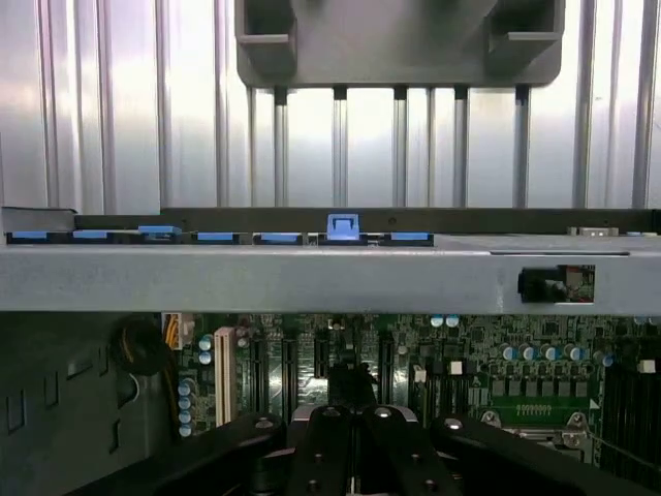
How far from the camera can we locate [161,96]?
27.1cm

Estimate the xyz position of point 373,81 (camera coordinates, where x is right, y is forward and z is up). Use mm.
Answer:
(28, 264, 112)

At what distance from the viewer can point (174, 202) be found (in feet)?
0.905

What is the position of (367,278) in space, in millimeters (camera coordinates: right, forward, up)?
(10, 106, -7)

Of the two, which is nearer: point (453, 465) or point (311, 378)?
point (453, 465)

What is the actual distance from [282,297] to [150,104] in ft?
0.744

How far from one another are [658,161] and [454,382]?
19.8 cm

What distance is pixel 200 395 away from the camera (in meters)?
0.264

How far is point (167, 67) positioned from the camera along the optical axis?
0.270m

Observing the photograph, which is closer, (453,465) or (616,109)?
(453,465)

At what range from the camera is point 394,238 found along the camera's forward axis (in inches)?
5.01

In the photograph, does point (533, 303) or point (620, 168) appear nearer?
point (533, 303)

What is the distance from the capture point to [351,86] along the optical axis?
26.7 cm

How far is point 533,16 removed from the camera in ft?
0.766

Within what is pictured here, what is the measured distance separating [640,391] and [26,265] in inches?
12.62

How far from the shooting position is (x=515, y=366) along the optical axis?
25.6 cm

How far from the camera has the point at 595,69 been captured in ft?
0.862

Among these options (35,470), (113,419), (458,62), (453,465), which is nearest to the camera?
(453,465)

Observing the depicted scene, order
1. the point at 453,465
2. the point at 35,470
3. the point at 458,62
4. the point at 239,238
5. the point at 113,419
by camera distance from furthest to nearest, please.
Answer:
the point at 458,62
the point at 113,419
the point at 35,470
the point at 239,238
the point at 453,465

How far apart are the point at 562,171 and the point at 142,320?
0.279 m

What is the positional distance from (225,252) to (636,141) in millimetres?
288

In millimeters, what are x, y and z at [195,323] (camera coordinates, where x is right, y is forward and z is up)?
(-86, 262, -46)

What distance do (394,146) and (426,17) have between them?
0.083 meters
